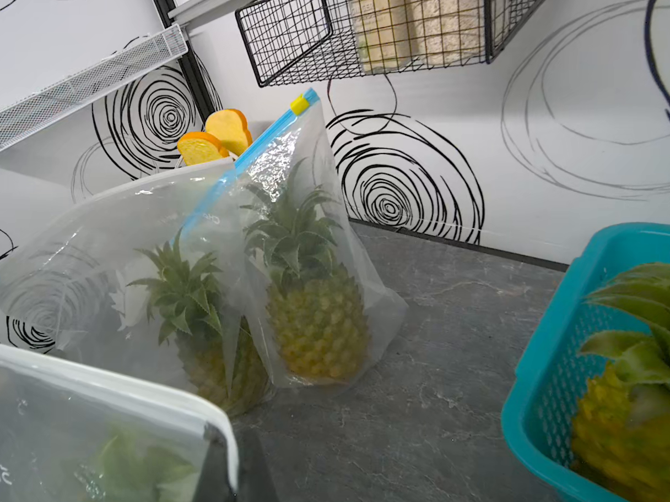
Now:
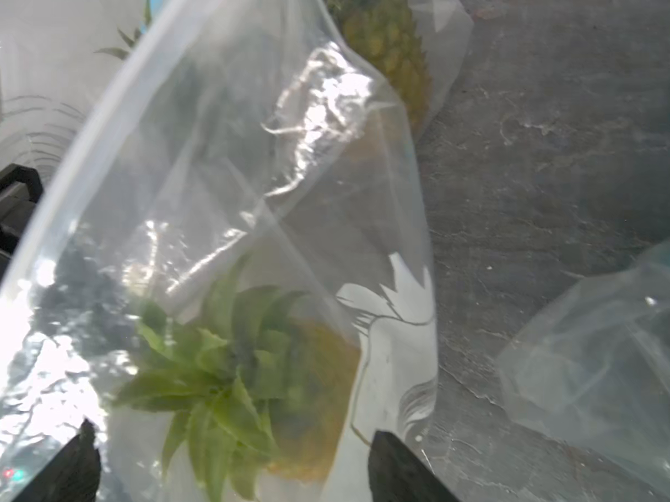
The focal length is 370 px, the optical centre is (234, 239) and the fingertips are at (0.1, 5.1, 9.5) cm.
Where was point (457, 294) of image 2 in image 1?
out of view
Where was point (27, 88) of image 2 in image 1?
[85, 251]
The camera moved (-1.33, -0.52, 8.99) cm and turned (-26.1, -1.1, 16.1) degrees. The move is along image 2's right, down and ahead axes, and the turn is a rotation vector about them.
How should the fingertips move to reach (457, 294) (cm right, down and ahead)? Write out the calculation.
In image 1: out of view, so can't triangulate
Depth by eye ≈ 29.3 cm
Right of the camera ≈ 17.7 cm
Down from the camera ≈ 4.1 cm
From the fingertips = (right, down, depth) − fingertips = (17.7, 4.1, 29.3) − (0.1, 5.1, 9.5) = (17.6, -1.0, 19.8) cm
If I closed now, would that point be between the fingertips? no
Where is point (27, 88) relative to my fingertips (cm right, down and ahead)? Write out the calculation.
In image 1: (85, 251)
Lens distortion: small, but non-square pixels can throw off triangulation
Depth by eye ≈ 23.9 cm
Right of the camera ≈ -13.4 cm
Down from the camera ≈ -9.1 cm
From the fingertips = (right, down, depth) − fingertips = (-13.4, -9.1, 23.9) − (0.1, 5.1, 9.5) = (-13.5, -14.2, 14.4) cm
If I closed now, would that point be between the fingertips? no
